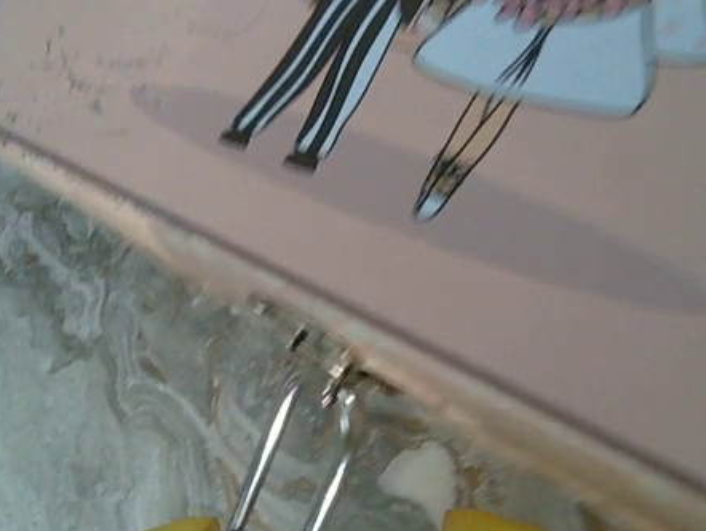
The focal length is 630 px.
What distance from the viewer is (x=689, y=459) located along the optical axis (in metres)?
0.067

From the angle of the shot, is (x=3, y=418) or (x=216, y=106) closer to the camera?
(x=216, y=106)

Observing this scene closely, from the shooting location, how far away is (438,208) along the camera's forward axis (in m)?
0.089

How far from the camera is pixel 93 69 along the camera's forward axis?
5.09 inches

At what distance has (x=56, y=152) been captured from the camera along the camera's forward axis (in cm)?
12.2

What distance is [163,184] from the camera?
108 millimetres

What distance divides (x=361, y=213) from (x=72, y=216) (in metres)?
0.184

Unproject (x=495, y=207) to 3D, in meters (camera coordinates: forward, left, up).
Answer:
(0.087, -0.019, 0.008)

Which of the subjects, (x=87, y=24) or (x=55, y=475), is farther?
(x=55, y=475)

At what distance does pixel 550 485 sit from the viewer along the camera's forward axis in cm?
14.6

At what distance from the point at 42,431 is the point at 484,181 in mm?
178

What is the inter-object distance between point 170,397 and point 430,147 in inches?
5.18

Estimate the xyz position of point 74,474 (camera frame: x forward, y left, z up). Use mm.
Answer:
(189, 88, -66)

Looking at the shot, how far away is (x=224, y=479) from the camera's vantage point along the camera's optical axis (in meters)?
0.172

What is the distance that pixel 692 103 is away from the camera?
0.085 m

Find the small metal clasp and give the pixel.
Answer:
[337, 378]

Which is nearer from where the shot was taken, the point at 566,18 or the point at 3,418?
the point at 566,18

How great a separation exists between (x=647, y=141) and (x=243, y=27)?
0.074 meters
